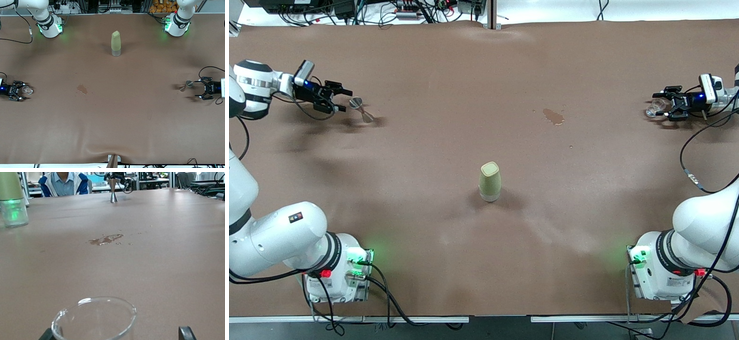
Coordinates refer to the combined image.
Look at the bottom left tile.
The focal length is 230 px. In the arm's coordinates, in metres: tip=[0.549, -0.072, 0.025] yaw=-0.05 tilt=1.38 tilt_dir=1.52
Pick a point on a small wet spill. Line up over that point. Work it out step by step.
Small wet spill: pixel (105, 239)
Where the gripper would land: (120, 338)
Error right in the picture ≈ -0.053 m
Error up in the picture ≈ 0.370 m
Picture right, in the arm's axes = (cos(yaw), sin(yaw)) = (cos(-0.05), sin(-0.05)) = (0.999, -0.050)
Picture up, in the arm's axes = (-sin(yaw), cos(yaw)) = (0.050, 0.999)
Move = error right × picture right + error up × picture up = -0.053 × (0.999, -0.050) + 0.370 × (0.050, 0.999) = (-0.034, 0.372) m
New position = tip + move = (0.549, -0.072) + (-0.034, 0.372) = (0.515, 0.300) m
Distance to move = √((-0.034)² + 0.372²) = 0.374 m
Lined up before moving (within 0.02 m)? 0.374 ≥ 0.02, so no
